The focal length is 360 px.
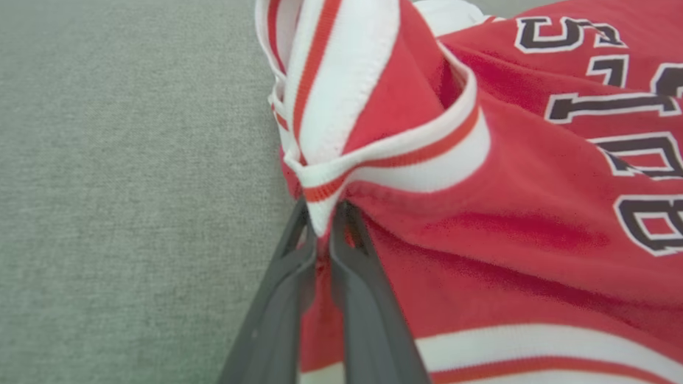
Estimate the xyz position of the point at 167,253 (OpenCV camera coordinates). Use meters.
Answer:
(-0.058, 0.020, 0.114)

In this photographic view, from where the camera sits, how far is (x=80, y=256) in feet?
0.360

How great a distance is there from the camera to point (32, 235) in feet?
0.368

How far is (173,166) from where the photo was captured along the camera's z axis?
13.5 centimetres

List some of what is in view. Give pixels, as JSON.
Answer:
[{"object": "striped collar", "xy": [355, 60]}]

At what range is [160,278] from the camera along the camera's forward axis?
0.357ft

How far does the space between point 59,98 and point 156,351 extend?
133mm

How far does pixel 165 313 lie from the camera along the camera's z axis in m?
0.103

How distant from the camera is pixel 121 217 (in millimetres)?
120

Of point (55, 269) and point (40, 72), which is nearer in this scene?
point (55, 269)

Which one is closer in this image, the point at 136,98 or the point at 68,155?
the point at 68,155

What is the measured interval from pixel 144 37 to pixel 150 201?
0.403ft

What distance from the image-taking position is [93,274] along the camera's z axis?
0.107 metres

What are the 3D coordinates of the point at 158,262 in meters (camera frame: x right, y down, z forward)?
(-0.060, 0.023, 0.112)

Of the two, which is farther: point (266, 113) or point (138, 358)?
point (266, 113)

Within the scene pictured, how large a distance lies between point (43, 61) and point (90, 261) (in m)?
0.137

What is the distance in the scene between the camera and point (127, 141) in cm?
14.1

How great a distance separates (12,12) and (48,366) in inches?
9.84
